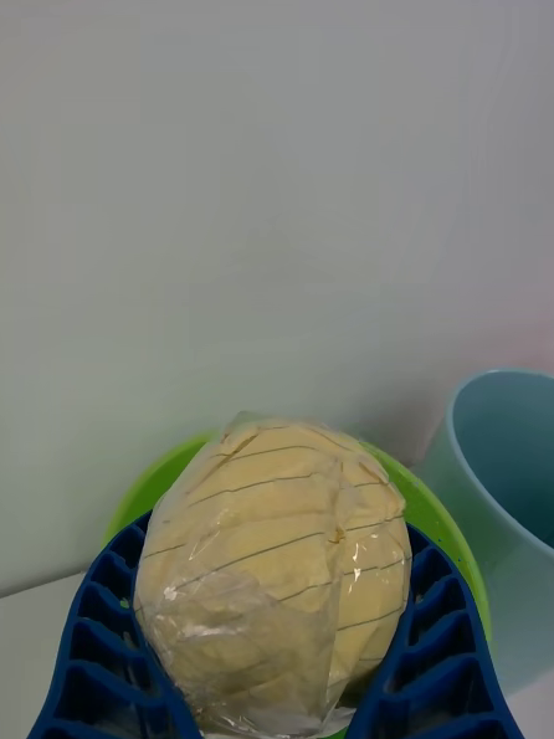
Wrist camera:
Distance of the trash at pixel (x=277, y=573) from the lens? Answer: approx. 8.6 cm
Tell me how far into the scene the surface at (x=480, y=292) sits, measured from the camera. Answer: approx. 41.1 cm
